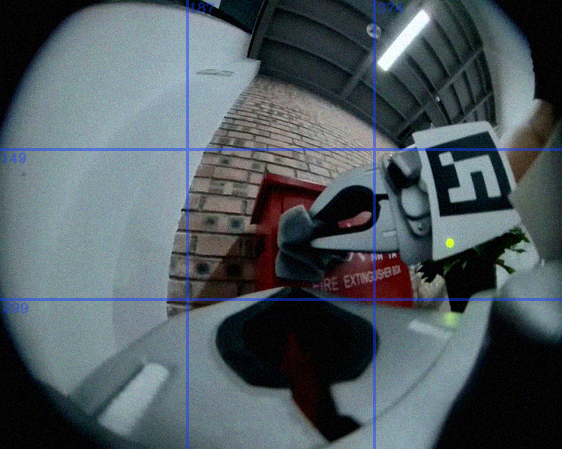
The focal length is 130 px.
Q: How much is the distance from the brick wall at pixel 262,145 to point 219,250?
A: The brick wall at pixel 262,145 and point 219,250 are 46.0 cm apart.
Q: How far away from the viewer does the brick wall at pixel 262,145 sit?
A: The brick wall at pixel 262,145 has a depth from the camera of 51.8 cm.
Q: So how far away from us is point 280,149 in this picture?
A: The distance from the camera to point 280,149 is 54.3 cm.
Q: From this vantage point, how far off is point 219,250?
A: The picture puts point 219,250 at a depth of 31.3 cm.
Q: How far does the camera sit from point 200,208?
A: The distance between the lens and point 200,208 is 33.3 cm.
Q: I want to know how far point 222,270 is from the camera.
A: In this image, the depth of point 222,270 is roughly 29.5 cm.
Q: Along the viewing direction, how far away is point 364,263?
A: Point 364,263 is at a depth of 19.6 cm.
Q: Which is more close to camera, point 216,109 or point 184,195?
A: In this photo, of point 216,109 and point 184,195, the one closer to the camera is point 184,195.
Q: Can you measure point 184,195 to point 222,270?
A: Point 184,195 and point 222,270 sit about 23.7 cm from each other.
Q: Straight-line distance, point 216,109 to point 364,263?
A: The straight-line distance between point 216,109 and point 364,263 is 76.6 cm.
